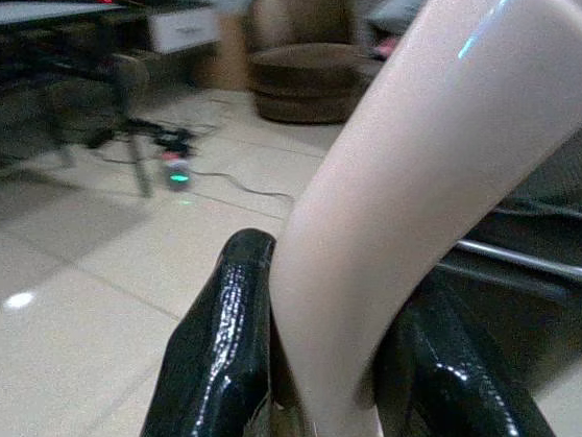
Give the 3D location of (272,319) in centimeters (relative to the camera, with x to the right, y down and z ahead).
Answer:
(-0.3, 1.6, 6.8)

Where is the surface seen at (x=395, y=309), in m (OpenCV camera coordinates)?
(0.016, 0.014, 0.065)

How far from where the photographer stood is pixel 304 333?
6.6cm

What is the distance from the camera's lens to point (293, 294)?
66mm

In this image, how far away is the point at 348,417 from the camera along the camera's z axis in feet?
0.242

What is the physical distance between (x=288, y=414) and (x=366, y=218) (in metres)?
0.034

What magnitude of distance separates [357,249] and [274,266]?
1.6 centimetres

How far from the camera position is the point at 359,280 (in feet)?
0.204

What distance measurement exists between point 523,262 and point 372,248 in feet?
2.439

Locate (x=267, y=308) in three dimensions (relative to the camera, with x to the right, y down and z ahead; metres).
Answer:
(-0.004, 0.013, 0.064)

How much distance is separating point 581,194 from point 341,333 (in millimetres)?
722

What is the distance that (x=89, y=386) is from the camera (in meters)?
0.866

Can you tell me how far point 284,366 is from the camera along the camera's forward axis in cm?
6.6

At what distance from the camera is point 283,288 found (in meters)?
0.067

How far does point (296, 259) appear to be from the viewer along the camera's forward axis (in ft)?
0.217

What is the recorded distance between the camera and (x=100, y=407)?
2.719 ft

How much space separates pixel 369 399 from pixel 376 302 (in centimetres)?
2.3
